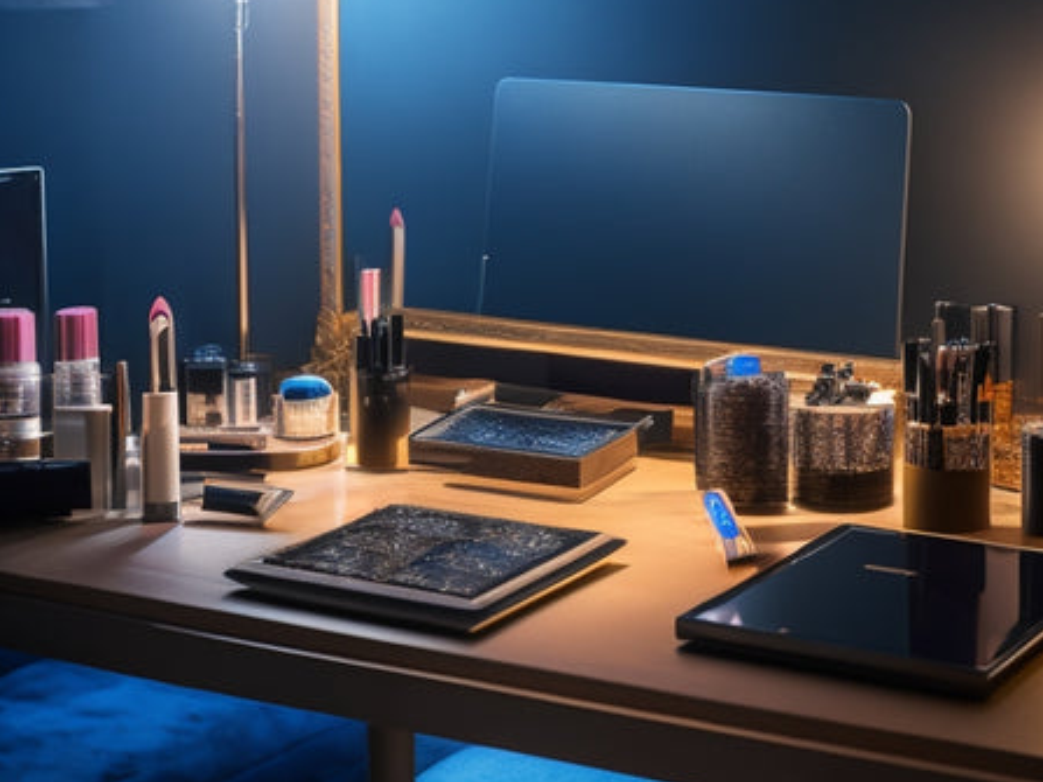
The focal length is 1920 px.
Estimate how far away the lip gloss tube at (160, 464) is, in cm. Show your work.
Edge pixels: (159, 391), (161, 522)
True size: about 12.4 cm
Apparent size = sqrt((161 - 159)^2 + (522 - 391)^2) = 131 px
Distance from the camera = focal length * true size / apparent size = 1920 * 12.4 / 131 = 181.7 cm
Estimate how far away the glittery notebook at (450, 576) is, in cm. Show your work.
Edge pixels: (227, 576), (623, 542)
True size: about 33.3 cm
Apparent size = sqrt((623 - 227)^2 + (576 - 542)^2) = 397 px
Distance from the camera = focal length * true size / apparent size = 1920 * 33.3 / 397 = 161.0 cm
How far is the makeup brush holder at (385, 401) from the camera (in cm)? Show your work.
Edge pixels: (381, 314), (381, 472)
True size: about 16.2 cm
Apparent size = 472 - 314 = 158 px
Distance from the camera = focal length * true size / apparent size = 1920 * 16.2 / 158 = 196.9 cm
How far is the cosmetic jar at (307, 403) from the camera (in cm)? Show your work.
Edge pixels: (307, 374), (307, 440)
True size: about 7.0 cm
Apparent size = 440 - 374 = 66 px
Distance from the camera = focal length * true size / apparent size = 1920 * 7.0 / 66 = 203.6 cm
